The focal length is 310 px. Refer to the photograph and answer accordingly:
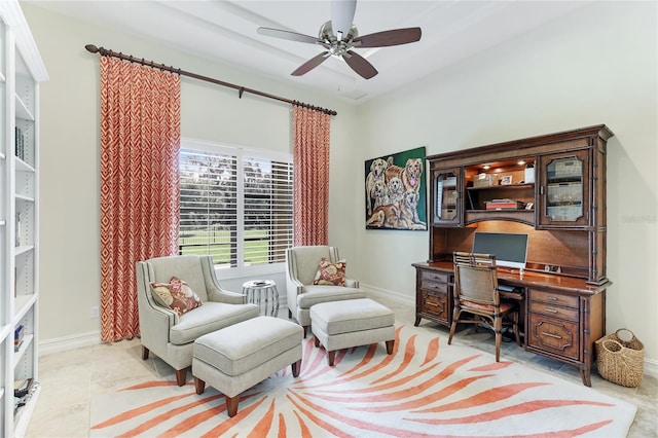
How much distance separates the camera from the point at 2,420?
5.61 feet

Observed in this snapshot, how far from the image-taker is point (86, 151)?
326 centimetres

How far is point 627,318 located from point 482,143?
2.27 meters

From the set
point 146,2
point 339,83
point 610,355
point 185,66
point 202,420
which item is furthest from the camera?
point 339,83

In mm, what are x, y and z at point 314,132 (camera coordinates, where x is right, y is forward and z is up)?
(-239, 4969, 1395)

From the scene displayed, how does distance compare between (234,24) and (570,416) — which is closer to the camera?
(570,416)

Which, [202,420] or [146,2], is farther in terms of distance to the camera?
[146,2]

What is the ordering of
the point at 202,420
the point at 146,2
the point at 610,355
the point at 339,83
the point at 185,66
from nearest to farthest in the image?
1. the point at 202,420
2. the point at 610,355
3. the point at 146,2
4. the point at 185,66
5. the point at 339,83

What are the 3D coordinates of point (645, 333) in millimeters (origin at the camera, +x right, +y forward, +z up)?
(2777, 2717, -1007)

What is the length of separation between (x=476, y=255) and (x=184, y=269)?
298 cm

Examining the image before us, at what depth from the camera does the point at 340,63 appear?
425 centimetres

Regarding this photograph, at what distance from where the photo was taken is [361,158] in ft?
18.4

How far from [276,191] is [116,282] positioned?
2305 millimetres

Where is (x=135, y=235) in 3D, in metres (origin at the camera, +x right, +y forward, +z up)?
(-2.15, 3.43, -0.19)

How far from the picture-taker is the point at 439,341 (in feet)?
11.1

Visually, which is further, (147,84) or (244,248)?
(244,248)

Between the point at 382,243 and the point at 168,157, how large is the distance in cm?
339

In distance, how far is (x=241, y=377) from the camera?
6.99 ft

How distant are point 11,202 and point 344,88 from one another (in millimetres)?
4308

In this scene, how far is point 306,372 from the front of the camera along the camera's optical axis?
2.73m

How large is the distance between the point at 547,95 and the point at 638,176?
1.19 meters

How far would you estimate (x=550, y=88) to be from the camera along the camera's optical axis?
3.30 meters

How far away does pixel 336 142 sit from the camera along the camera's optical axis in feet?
17.7
